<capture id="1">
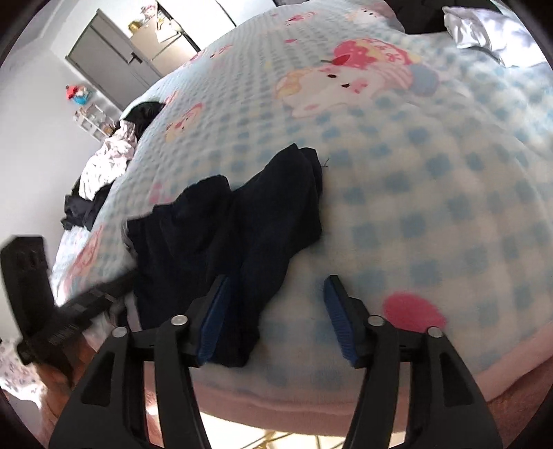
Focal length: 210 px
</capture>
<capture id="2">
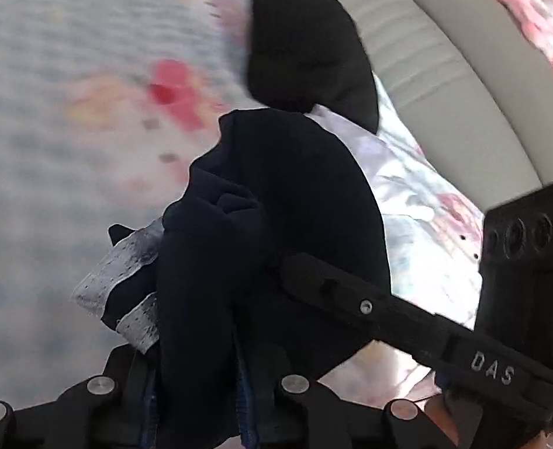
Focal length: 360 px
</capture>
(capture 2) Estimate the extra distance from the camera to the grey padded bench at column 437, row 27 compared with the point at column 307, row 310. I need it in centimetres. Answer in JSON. {"value_cm": 64.2}
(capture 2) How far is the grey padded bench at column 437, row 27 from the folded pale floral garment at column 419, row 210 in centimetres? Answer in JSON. {"value_cm": 58.8}
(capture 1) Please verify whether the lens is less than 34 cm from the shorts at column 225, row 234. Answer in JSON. {"value": true}
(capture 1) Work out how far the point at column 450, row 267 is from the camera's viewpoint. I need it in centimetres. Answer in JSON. {"value_cm": 7.7}
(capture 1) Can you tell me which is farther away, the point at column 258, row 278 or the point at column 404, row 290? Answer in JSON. {"value": "point at column 258, row 278"}
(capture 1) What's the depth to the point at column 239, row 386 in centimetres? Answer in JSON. {"value_cm": 11.1}
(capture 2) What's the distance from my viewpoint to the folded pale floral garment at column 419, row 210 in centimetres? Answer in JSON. {"value_cm": 49.1}
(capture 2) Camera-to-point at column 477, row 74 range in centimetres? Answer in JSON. {"value_cm": 73.3}
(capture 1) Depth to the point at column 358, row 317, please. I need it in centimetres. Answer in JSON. {"value_cm": 7.6}
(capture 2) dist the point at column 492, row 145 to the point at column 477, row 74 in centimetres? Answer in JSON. {"value_cm": 18.4}
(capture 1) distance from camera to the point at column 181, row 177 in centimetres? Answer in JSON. {"value_cm": 23.9}
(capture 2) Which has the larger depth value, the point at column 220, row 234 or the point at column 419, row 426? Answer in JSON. {"value": "point at column 220, row 234"}
